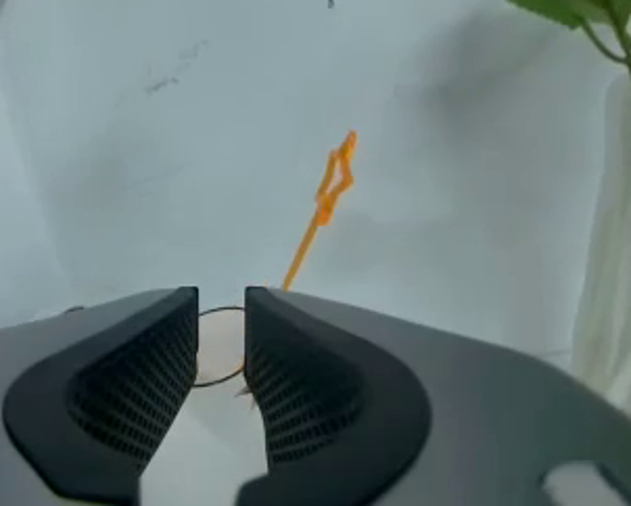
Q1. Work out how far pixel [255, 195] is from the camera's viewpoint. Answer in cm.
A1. 25.7cm

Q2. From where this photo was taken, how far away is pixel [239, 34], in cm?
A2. 18.1cm

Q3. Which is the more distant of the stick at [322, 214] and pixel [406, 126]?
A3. the stick at [322, 214]

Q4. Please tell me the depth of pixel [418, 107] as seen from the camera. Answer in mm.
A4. 177mm

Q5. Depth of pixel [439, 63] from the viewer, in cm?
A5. 15.8cm

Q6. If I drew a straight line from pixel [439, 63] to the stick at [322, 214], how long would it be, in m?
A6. 0.130m

